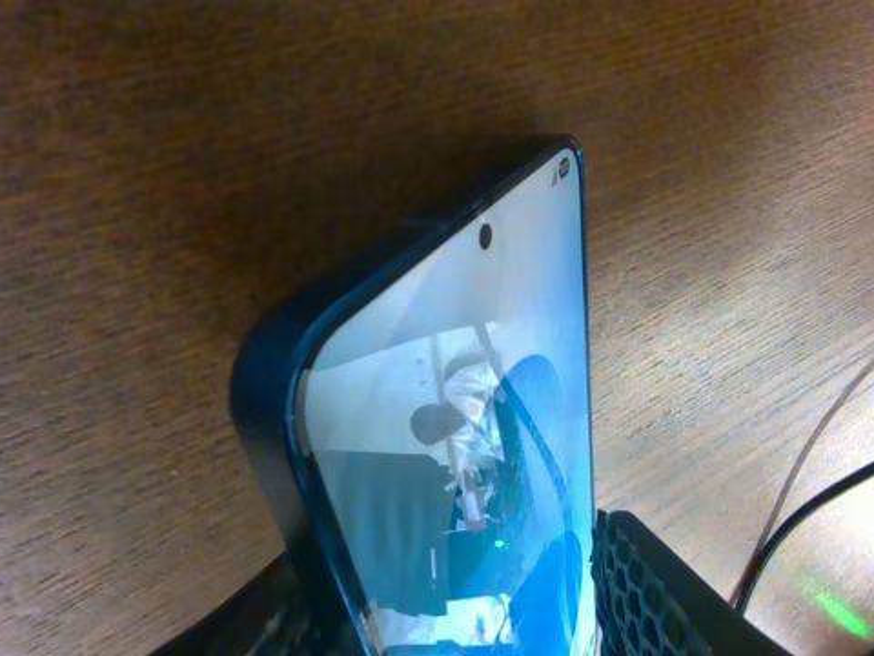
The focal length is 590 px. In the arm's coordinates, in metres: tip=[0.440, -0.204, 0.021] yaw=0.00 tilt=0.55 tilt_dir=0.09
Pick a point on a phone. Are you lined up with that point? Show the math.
Phone: at (412, 412)
Going straight down, the gripper lands at: (482, 529)
Gap right in the picture ≈ -0.010 m
Gap up in the picture ≈ 0.025 m
Picture right, in the arm's axes = (cos(yaw), sin(yaw)) = (cos(0.00), sin(0.00)) = (1.000, 0.000)
Picture up, in the arm's axes = (-sin(yaw), cos(yaw)) = (0.000, 1.000)
Move = gap right × picture right + gap up × picture up = -0.010 × (1.000, 0.000) + 0.025 × (0.000, 1.000) = (-0.010, 0.025) m
Goal = tip + move = (0.440, -0.204) + (-0.010, 0.025) = (0.430, -0.179) m
Length of the move = √((-0.010)² + 0.025²) = 0.027 m
Lined up (within 0.02 m)? 0.027 ≥ 0.02, so no
